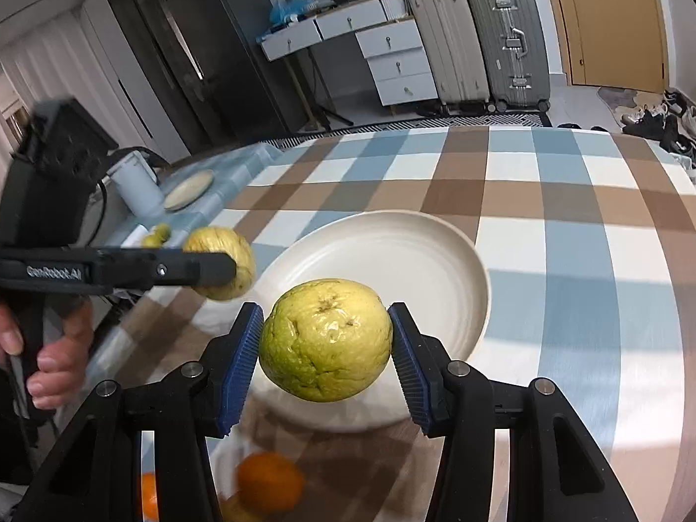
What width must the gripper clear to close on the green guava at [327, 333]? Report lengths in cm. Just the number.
4.6
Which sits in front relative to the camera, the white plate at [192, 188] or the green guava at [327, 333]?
green guava
